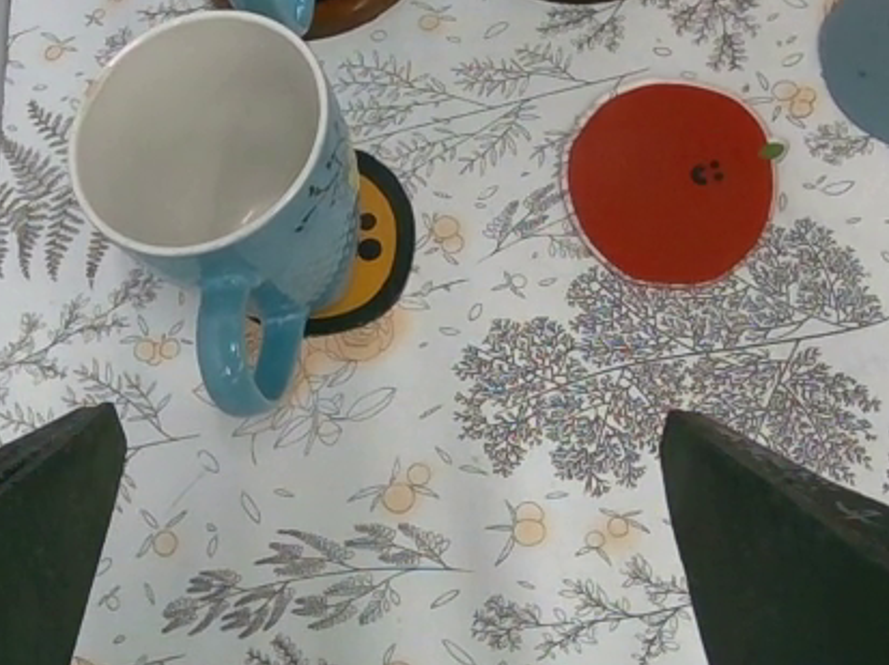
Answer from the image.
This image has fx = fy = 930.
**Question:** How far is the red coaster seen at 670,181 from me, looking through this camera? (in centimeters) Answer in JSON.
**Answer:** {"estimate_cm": 35.5}

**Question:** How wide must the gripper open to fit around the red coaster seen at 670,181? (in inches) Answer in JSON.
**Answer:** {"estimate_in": 3.0}

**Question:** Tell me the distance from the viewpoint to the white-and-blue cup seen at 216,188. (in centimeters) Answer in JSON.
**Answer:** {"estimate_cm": 34.6}

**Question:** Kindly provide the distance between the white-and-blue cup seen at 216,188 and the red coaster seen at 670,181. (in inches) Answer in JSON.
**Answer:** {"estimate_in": 6.8}

